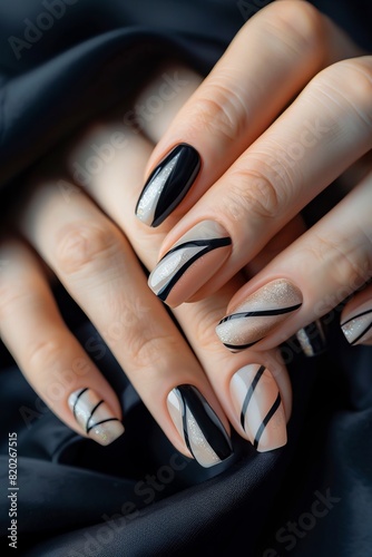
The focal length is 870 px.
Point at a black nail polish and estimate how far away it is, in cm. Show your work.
Location: (168, 185)
Opposite edges: (143, 222), (193, 147)
Apparent span = √((193 − 143)² + (222 − 147)²) = 90 px
Physical span ≈ 1.7 cm
Distance from the camera = focal length × physical span / apparent span = 870 × 1.7 / 90 = 16.4 cm
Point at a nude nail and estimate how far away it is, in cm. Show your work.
Location: (191, 263)
Opposite edges: (158, 296), (223, 227)
Apparent span = √((223 − 158)² + (296 − 227)²) = 95 px
Physical span ≈ 1.8 cm
Distance from the camera = focal length × physical span / apparent span = 870 × 1.8 / 95 = 16.5 cm
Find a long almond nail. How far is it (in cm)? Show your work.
Location: (258, 314)
Opposite edges: (223, 342), (296, 287)
Apparent span = √((296 − 223)² + (342 − 287)²) = 91 px
Physical span ≈ 1.7 cm
Distance from the camera = focal length × physical span / apparent span = 870 × 1.7 / 91 = 16.3 cm
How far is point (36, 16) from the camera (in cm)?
18.4
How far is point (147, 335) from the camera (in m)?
0.175
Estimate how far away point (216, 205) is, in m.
0.162
